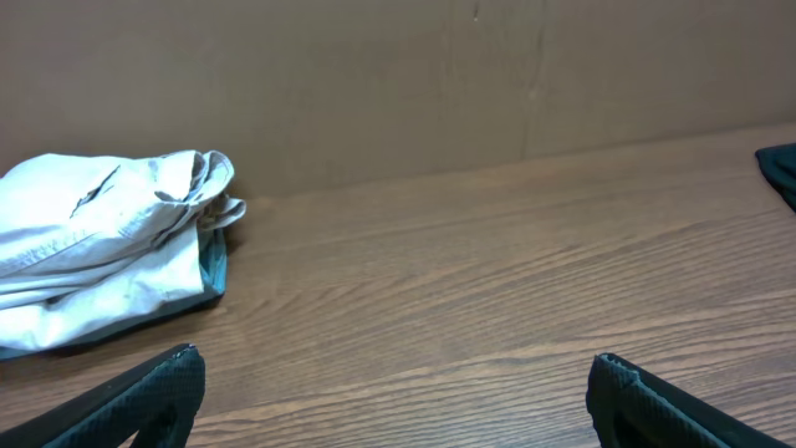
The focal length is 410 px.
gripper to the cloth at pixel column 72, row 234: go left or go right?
Left
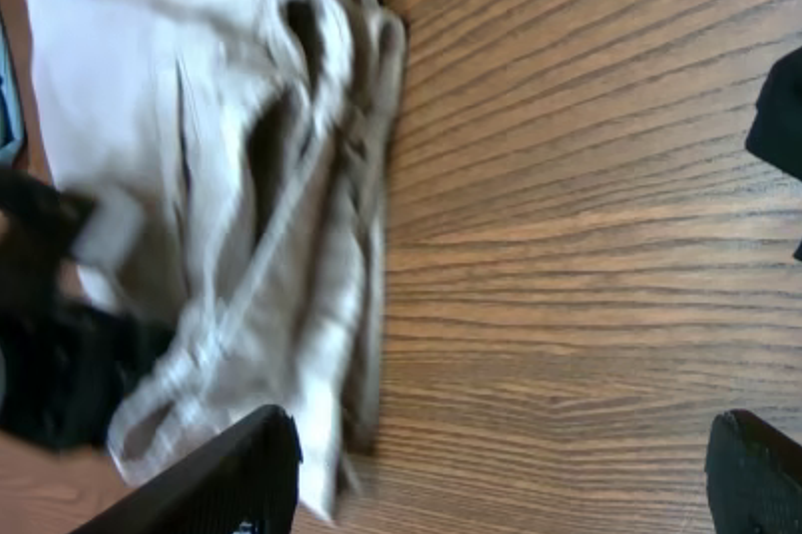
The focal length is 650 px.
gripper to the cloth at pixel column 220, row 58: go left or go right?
Left
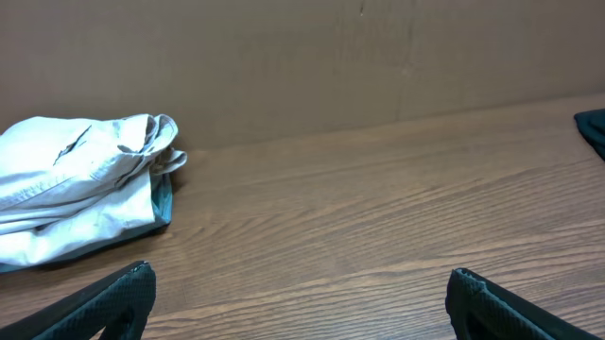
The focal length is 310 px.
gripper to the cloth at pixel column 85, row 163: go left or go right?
Left
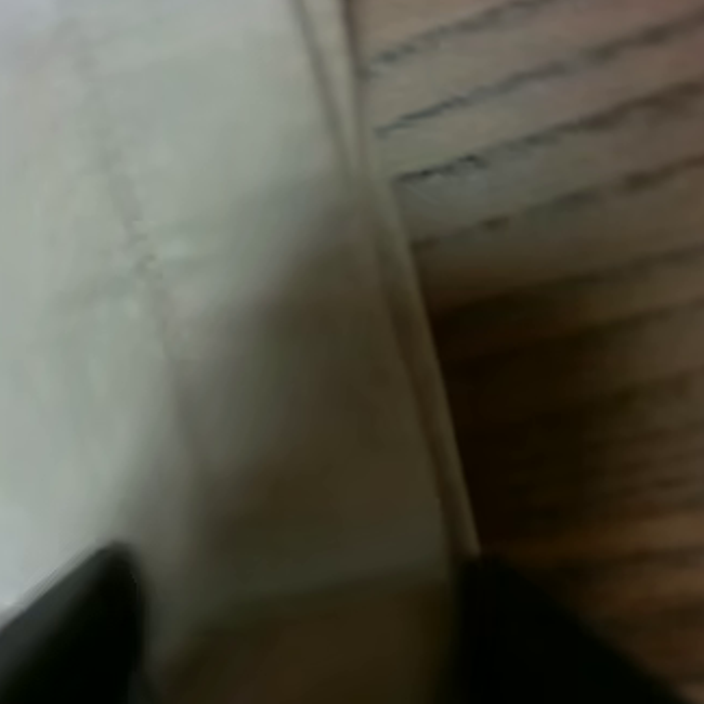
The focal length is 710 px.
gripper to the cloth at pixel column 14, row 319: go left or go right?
Left
